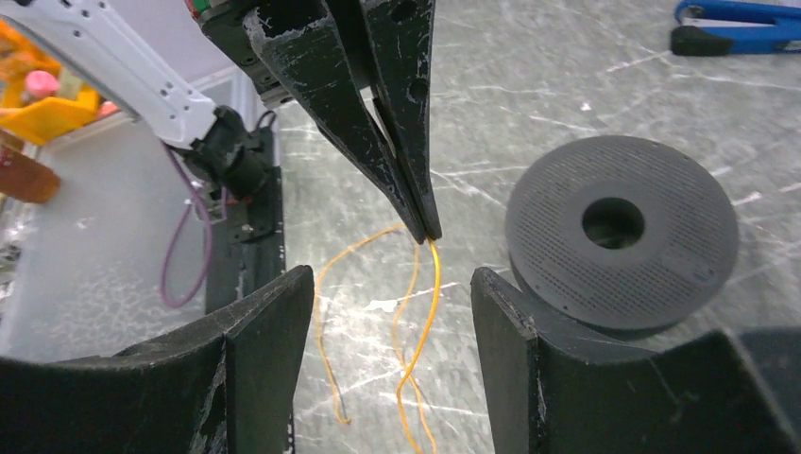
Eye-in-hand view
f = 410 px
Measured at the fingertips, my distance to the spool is 34 cm.
